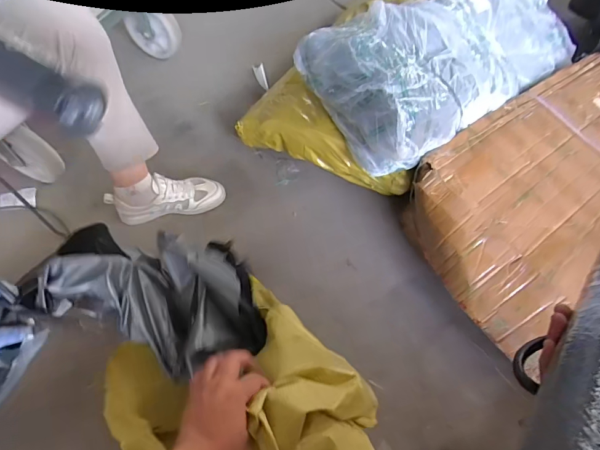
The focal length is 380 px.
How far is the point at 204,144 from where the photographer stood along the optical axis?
1.120 meters

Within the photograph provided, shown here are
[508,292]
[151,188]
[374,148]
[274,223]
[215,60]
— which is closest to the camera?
[508,292]

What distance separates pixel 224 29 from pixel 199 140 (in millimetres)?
458

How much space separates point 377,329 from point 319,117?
51.3cm

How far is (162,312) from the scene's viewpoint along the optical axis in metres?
0.562

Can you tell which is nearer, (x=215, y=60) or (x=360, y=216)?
(x=360, y=216)

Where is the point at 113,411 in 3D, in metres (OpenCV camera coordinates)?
(-0.324, 0.325, 0.659)

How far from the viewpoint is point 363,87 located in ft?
2.474

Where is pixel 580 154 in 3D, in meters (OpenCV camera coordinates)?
(0.645, -0.162, 0.860)

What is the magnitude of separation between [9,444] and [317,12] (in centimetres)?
156.0

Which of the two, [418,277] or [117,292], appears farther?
[418,277]

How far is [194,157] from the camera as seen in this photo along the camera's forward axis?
1.087 meters

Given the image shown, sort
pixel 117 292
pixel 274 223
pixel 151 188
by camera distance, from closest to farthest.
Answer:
1. pixel 117 292
2. pixel 151 188
3. pixel 274 223

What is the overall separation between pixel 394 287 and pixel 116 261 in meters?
0.572

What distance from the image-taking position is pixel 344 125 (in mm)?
841

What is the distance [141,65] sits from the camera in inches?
48.70

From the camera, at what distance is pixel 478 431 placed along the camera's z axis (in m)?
0.710

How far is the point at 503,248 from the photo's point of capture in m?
0.730

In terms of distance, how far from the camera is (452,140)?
846mm

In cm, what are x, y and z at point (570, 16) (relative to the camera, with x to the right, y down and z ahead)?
(105.8, -81.2, 146.5)

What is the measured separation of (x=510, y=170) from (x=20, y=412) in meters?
1.139

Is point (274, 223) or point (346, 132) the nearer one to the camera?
point (346, 132)

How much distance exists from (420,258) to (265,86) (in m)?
0.742
